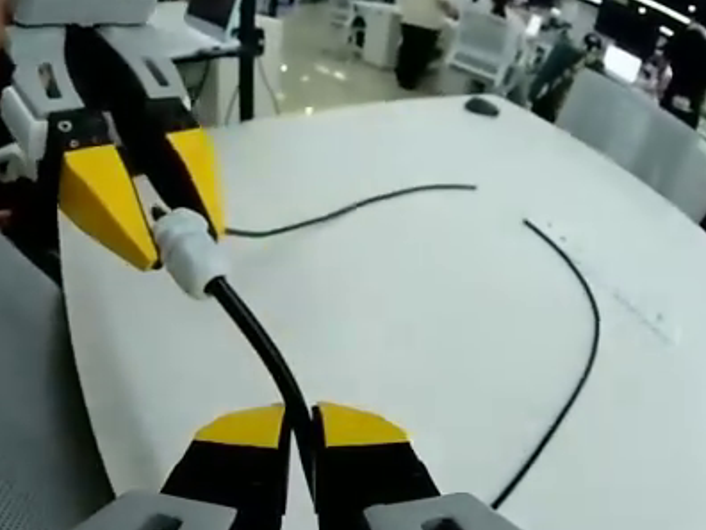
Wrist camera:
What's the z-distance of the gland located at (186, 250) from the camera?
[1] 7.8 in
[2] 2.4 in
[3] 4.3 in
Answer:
3
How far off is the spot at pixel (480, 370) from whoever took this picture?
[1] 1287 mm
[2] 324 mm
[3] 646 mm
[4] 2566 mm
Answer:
2
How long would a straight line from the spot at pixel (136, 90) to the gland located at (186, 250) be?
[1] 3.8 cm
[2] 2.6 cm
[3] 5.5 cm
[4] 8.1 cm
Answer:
4
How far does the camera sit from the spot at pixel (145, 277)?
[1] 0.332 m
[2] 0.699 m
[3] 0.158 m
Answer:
1
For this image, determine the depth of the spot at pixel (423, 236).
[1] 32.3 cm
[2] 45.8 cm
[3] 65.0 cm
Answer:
2
